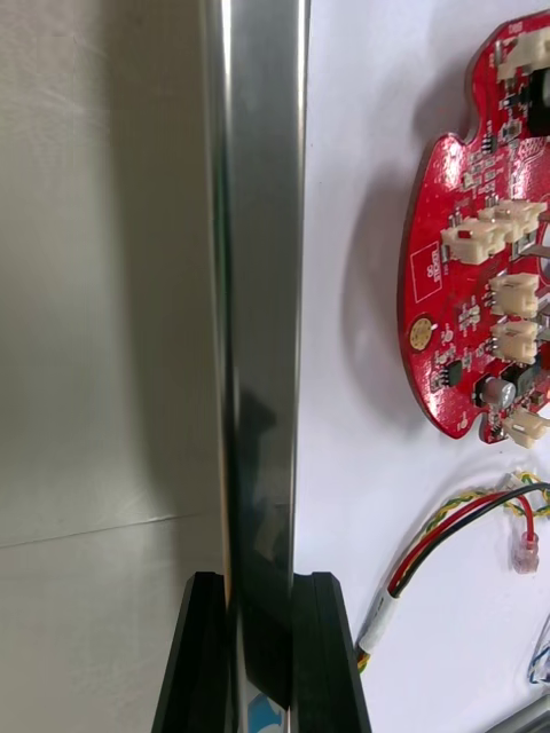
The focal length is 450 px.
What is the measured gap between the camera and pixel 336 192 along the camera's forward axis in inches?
4.15

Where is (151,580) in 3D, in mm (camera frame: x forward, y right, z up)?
(123, -31, -59)

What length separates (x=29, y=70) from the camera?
7.4cm

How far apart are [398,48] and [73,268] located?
0.09 meters

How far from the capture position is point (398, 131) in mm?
106

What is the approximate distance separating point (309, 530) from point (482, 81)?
129 millimetres

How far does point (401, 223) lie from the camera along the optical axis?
0.12 metres

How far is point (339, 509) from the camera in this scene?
14.4 cm

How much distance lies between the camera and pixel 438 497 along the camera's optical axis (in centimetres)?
16.1

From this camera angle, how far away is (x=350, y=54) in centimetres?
9.5

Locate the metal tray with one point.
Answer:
(264, 286)

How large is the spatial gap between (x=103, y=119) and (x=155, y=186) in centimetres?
1.4

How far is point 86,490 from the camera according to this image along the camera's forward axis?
10.6 cm

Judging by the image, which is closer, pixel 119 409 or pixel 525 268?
pixel 119 409

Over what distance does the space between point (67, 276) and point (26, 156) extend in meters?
0.02

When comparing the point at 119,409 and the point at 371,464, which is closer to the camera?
the point at 119,409

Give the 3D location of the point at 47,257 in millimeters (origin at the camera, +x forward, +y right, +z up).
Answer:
(85, -41, 21)

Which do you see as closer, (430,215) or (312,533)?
(430,215)
